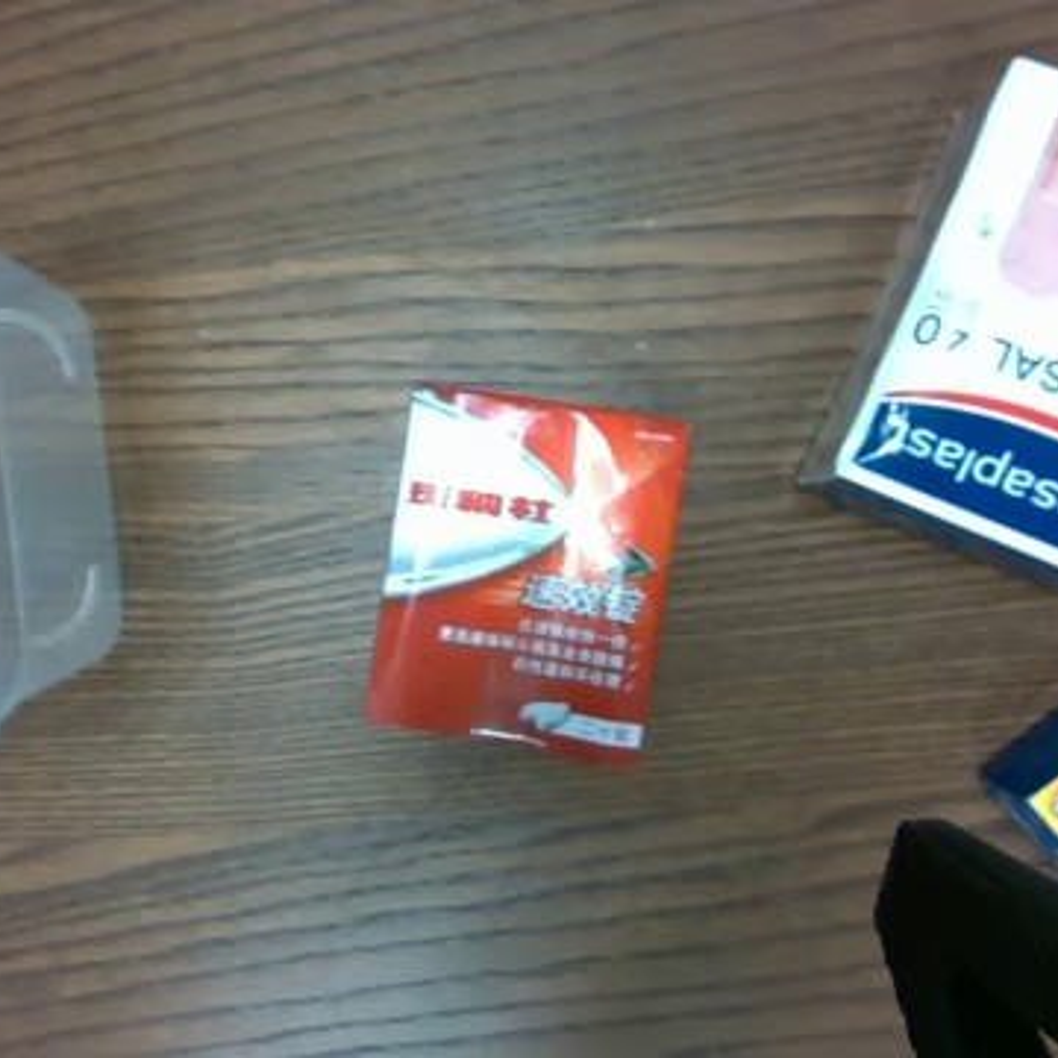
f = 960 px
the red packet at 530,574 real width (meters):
0.069
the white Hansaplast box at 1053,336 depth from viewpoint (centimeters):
21.8
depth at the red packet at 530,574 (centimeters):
23.7
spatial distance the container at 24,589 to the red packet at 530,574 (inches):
4.7
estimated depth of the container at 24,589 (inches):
8.5
